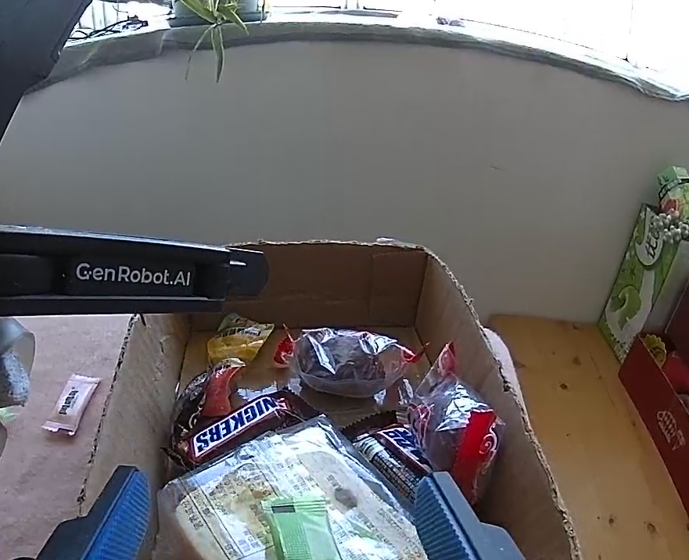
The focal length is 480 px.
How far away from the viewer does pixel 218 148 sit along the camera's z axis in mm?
651

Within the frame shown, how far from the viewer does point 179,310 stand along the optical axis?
0.430 ft

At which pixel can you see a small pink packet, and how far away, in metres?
[71,400], 0.253 metres

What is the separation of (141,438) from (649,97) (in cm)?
76.1

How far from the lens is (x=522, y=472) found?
0.18 metres

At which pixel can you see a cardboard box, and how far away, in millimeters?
[459, 298], 264 millimeters

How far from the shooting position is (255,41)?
57.5 centimetres

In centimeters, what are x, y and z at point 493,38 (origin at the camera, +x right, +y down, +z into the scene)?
(20.6, -32.6, 57.0)

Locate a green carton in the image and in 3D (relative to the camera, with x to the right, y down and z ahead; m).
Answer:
(639, 282), at (0.477, -0.014, 0.676)

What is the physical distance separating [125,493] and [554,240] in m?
0.74

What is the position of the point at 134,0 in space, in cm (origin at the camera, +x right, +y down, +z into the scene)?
(-44.9, -67.4, 91.4)

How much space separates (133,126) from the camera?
62.7 cm

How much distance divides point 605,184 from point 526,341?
0.28m

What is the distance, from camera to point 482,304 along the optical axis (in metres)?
0.79

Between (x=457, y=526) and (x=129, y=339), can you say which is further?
(x=129, y=339)

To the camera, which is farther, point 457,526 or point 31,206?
point 31,206

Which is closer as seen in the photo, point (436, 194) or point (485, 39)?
point (485, 39)

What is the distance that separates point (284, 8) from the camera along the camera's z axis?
1.19 meters

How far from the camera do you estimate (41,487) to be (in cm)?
20.4

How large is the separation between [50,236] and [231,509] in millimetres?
121
